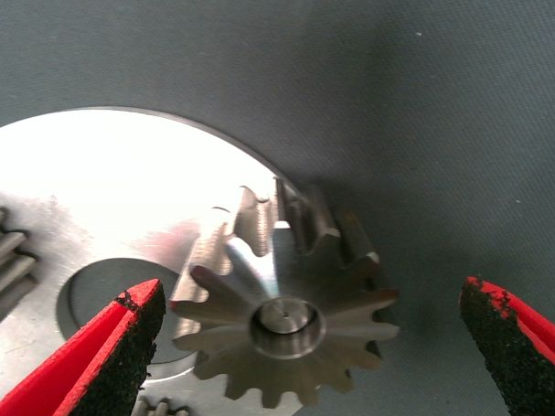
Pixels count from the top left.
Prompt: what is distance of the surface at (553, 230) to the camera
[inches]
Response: about 4.6 inches

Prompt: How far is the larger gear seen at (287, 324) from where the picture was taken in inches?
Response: about 3.3 inches

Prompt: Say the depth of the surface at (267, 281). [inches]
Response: about 2.9 inches

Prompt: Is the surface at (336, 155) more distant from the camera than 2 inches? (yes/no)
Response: yes

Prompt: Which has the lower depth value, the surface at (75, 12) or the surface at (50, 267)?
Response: the surface at (75, 12)

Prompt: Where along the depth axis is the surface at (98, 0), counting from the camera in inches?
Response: about 3.4 inches

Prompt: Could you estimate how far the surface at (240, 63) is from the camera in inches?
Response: about 3.6 inches

